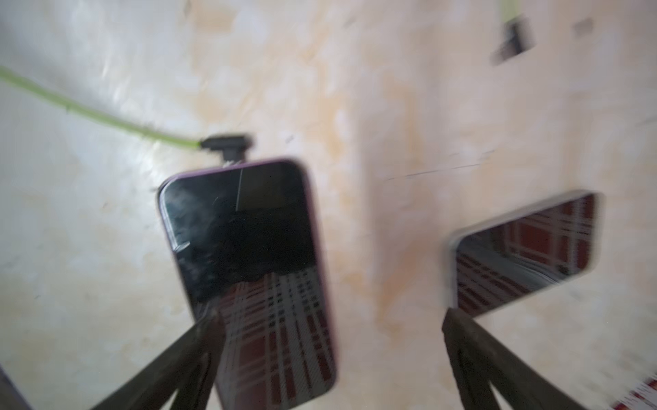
1. Quick one: depth of the point at (513,244)?
(a) 33 cm
(b) 19 cm
(b)
2. What distance is the point at (591,73) from the camera at?
(a) 39 cm
(b) 18 cm
(c) 8 cm
(d) 86 cm
(b)
3. Estimate the distance from the camera to the phone at pixel (245,255).
(a) 27 cm
(b) 13 cm
(c) 6 cm
(b)
